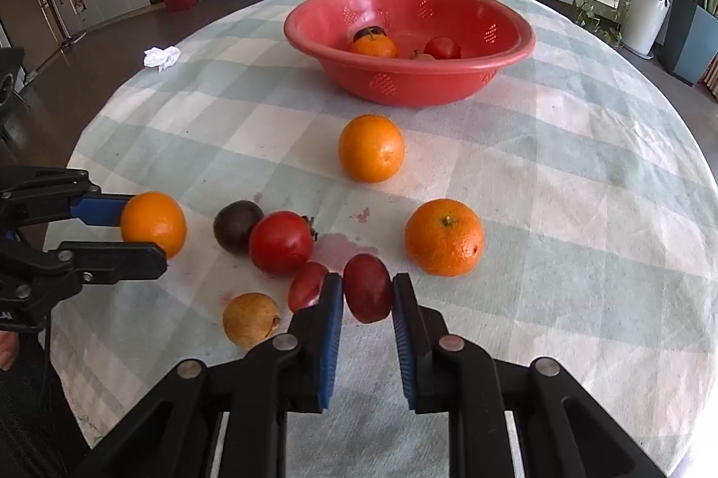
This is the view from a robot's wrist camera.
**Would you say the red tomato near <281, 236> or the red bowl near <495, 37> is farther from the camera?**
The red bowl.

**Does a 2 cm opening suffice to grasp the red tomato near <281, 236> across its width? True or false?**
false

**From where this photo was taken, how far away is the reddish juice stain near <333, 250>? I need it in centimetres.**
16.6 cm, roughly.

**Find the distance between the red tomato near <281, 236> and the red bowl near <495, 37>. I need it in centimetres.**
I get 24.2 cm.

